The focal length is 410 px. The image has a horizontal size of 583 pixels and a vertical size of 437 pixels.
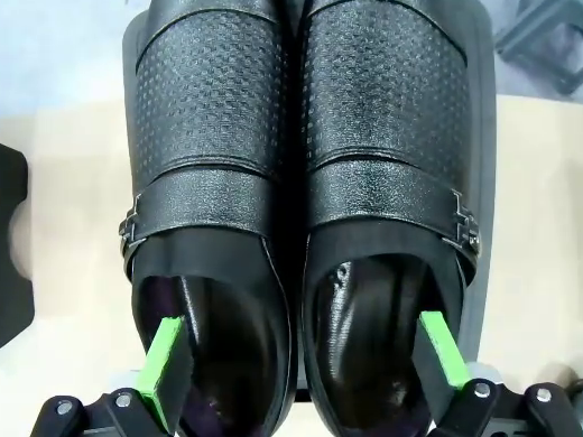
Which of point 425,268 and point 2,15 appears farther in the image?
point 2,15

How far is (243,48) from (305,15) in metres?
0.035

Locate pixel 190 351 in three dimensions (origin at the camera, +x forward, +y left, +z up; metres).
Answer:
(0.129, 0.034, -0.045)

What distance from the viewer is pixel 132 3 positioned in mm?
1088

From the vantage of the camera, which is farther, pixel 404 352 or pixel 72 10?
pixel 72 10

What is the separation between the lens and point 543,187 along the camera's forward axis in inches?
11.82

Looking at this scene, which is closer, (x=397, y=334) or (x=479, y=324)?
(x=397, y=334)

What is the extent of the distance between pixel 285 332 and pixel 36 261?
31.2 cm

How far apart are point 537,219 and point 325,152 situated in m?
0.254

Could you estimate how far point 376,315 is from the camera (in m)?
0.126

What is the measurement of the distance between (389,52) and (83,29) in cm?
131.2

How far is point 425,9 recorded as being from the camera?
144 millimetres

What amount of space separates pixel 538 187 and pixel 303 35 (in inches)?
9.94

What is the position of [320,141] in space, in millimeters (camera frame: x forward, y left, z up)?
(145, -10, 28)

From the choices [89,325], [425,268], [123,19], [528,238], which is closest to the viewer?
[425,268]

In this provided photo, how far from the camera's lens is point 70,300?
1.083ft

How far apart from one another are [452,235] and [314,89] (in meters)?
0.076

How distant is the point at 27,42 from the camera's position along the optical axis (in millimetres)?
1110

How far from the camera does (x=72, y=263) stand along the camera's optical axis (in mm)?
330

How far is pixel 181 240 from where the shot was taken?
0.439ft

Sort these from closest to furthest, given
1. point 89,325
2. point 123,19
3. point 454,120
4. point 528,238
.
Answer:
point 454,120
point 528,238
point 89,325
point 123,19

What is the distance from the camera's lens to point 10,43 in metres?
1.114

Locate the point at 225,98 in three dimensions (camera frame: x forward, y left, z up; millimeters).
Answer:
(146, 25, 45)
